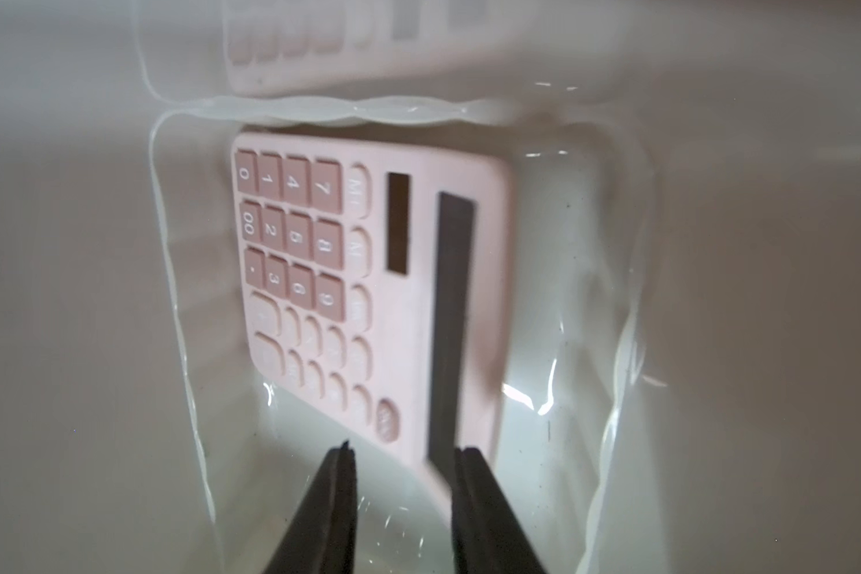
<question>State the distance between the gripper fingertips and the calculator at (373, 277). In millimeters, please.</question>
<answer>~55 millimeters.</answer>
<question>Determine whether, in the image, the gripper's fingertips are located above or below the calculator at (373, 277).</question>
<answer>Below.</answer>
